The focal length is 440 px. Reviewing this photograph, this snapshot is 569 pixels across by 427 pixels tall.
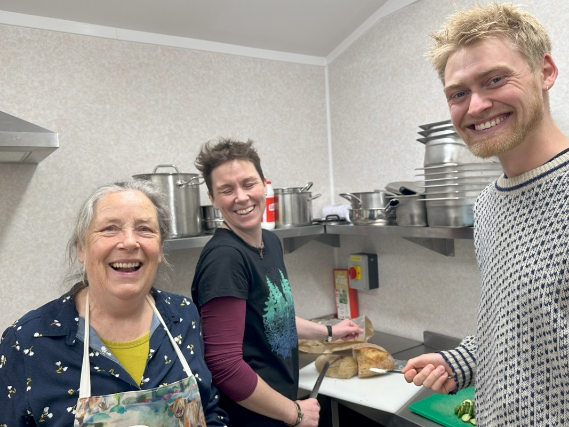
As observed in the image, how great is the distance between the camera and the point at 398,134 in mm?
2093

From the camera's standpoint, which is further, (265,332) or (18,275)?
(18,275)

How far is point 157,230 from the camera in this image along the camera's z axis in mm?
1111

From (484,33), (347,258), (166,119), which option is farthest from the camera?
(347,258)

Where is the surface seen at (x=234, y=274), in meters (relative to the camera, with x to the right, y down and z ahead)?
(-0.14, 0.17, 1.21)

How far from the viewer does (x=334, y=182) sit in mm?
2504

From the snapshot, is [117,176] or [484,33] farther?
[117,176]

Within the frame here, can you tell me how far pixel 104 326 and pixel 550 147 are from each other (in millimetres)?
1005

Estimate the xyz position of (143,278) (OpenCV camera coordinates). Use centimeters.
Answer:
(-33, 15, 105)

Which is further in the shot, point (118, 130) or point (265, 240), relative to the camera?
point (118, 130)

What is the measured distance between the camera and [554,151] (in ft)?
2.64

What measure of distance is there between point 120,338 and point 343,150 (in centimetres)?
169

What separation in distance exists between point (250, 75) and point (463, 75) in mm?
1554

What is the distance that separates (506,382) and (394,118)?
1506 mm

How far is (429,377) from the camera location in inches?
40.6

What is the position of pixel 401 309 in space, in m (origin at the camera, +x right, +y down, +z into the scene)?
(0.58, 0.47, 2.17)

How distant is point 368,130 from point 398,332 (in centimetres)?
103

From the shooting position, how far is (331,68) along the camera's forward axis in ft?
8.06

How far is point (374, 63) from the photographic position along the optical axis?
218cm

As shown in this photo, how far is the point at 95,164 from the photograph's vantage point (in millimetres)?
1844

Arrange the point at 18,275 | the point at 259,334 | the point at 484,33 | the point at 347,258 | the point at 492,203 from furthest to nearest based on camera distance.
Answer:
the point at 347,258, the point at 18,275, the point at 259,334, the point at 492,203, the point at 484,33

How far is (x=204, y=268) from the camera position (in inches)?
48.5

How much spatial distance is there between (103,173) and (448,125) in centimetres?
137
